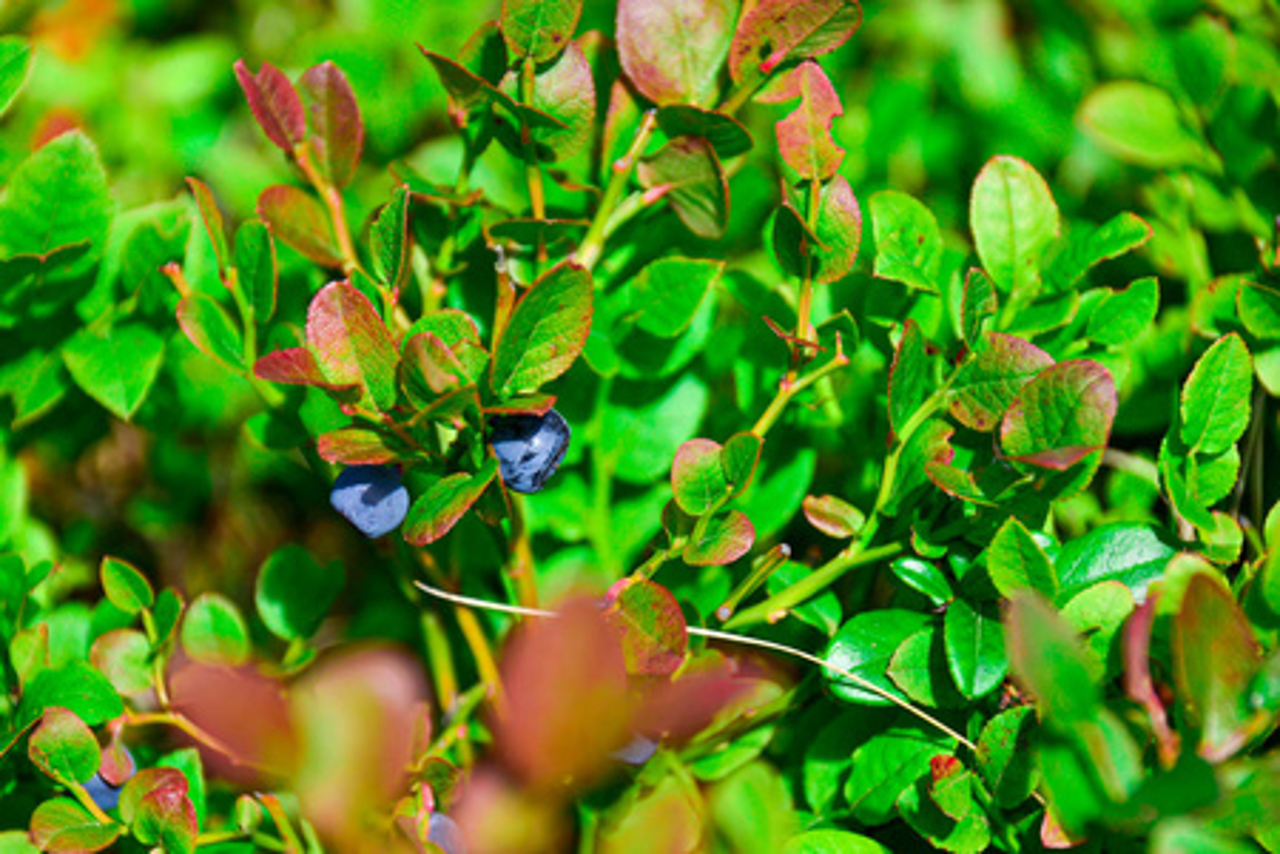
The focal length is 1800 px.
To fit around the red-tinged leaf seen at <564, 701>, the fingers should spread 0.4 inches.
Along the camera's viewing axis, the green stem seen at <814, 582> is 7.2 inches out.
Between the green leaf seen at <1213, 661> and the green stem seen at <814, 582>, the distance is 1.9 inches.
